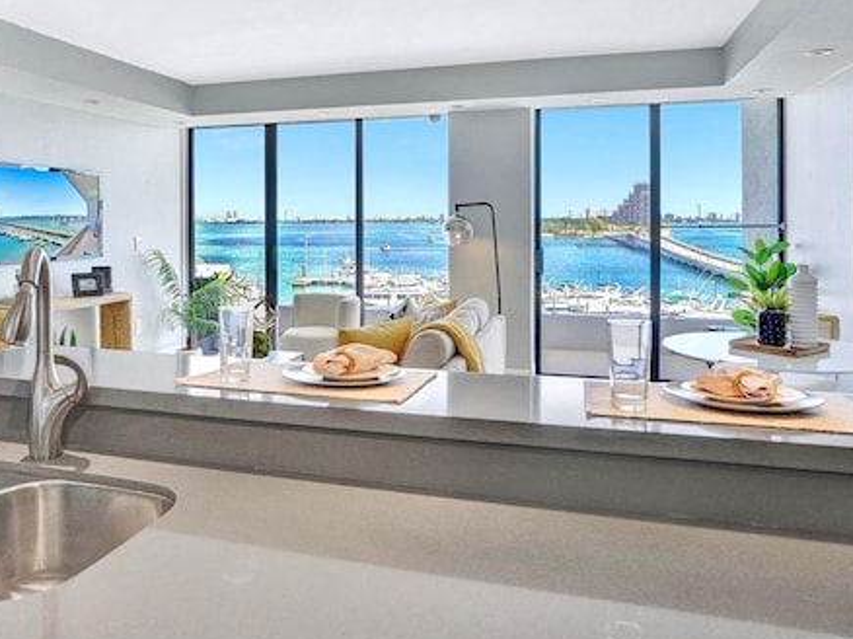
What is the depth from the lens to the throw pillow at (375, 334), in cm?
343.0
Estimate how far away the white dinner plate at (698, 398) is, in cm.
121.1
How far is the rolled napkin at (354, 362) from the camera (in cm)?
148.8
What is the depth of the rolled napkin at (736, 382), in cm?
125.5
